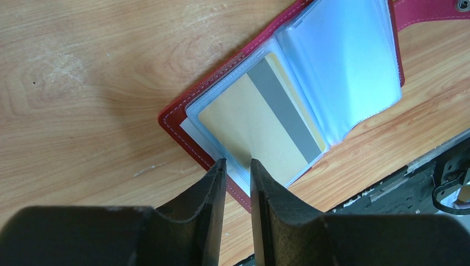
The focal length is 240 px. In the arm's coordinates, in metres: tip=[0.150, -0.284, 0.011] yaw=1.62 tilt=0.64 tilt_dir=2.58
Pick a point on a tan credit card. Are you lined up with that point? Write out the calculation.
Tan credit card: pixel (256, 119)
Going straight down, the gripper lands at: (237, 163)
Error right in the image ≈ 0.011 m
Error up in the image ≈ 0.028 m
Image right, in the arm's axes = (cos(yaw), sin(yaw)) = (cos(1.62), sin(1.62)) = (-0.049, 0.999)
Image up, in the arm's axes = (-sin(yaw), cos(yaw)) = (-0.999, -0.049)
Move = error right · image right + error up · image up = 0.011 · (-0.049, 0.999) + 0.028 · (-0.999, -0.049) = (-0.029, 0.010) m
Goal = tip + move = (0.150, -0.284) + (-0.029, 0.010) = (0.121, -0.274) m
Distance to move = √((-0.029)² + 0.010²) = 0.031 m
Lined up (within 0.02 m)? 0.031 ≥ 0.02, so no
